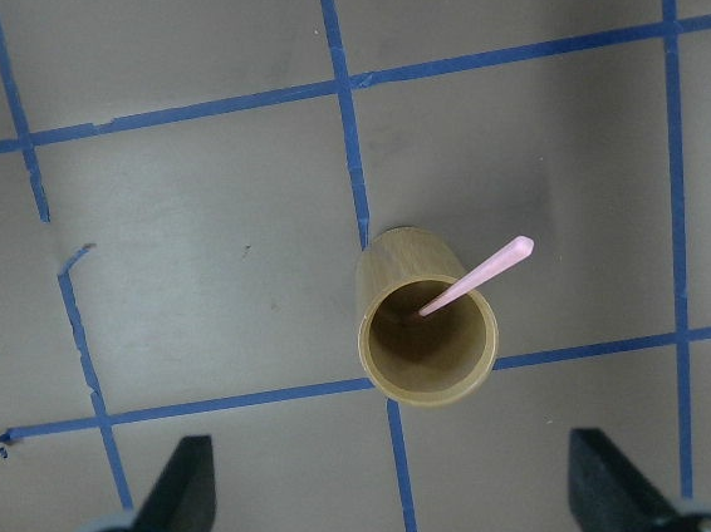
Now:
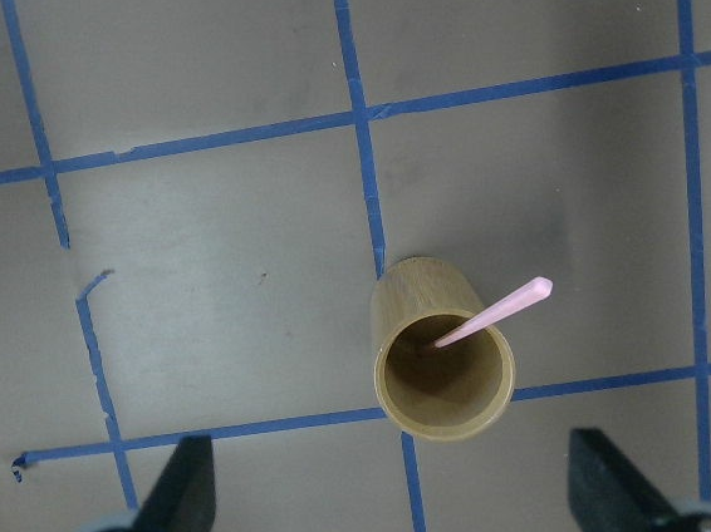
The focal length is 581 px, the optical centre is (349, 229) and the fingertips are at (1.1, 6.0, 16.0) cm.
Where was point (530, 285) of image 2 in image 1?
[511, 245]
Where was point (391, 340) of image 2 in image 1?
[375, 307]
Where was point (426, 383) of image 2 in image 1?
[410, 351]
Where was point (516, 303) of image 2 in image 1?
[498, 264]
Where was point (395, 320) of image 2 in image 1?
[379, 287]
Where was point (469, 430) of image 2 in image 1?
[453, 395]
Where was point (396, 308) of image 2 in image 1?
[380, 275]
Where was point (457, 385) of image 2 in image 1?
[441, 353]
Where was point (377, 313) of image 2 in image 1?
[361, 282]
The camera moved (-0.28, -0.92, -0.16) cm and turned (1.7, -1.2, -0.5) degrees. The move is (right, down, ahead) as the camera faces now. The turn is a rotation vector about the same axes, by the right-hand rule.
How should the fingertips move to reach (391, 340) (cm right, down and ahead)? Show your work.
In image 1: (375, 307)
Lens distortion: small
Without the rotation = (375, 307) rotated by (-1.7, 1.2, 0.5) degrees = (387, 325)
Parallax in y = 325 - 340 = -15 px
Pixels from centre = 325 - 229 = 96 px
Depth = (focal length × move down - pixels from centre × move ahead) / parallax = (581 × (-0.92) - 96 × (-0.16)) / (-15) = (-534.52 - (-15.36)) / (-15) = -519.16 / (-15) = 34.6 cm
Right of the camera = (x - centre x) × depth / focal length = (391 - 349) × 34.6 / 581 = 2.5 cm
Down from the camera = (y - centre y) × depth / focal length = (340 - 229) × 34.6 / 581 = 6.6 cm
Offset = (right, down, depth) - fingertips = (2.5, 6.6, 34.6) - (1.1, 6.0, 16.0) = (1.4, 0.6, 18.6) cm
Between the fingers? no
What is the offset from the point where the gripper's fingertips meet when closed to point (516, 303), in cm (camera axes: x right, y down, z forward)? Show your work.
In image 1: (498, 264)
Lens distortion: small
Without the rotation = (498, 264) rotated by (-1.7, 1.2, 0.5) degrees = (511, 283)
Parallax in y = 283 - 303 = -20 px
Pixels from centre = 283 - 229 = 54 px
Depth = (focal length × move down - pixels from centre × move ahead) / parallax = (581 × (-0.92) - 54 × (-0.16)) / (-20) = (-534.52 - (-8.64)) / (-20) = -525.88 / (-20) = 26.3 cm
Right of the camera = (x - centre x) × depth / focal length = (516 - 349) × 26.3 / 581 = 7.6 cm
Down from the camera = (y - centre y) × depth / focal length = (303 - 229) × 26.3 / 581 = 3.3 cm
Offset = (right, down, depth) - fingertips = (7.6, 3.3, 26.3) - (1.1, 6.0, 16.0) = (6.5, -2.7, 10.3) cm
Between the fingers? no
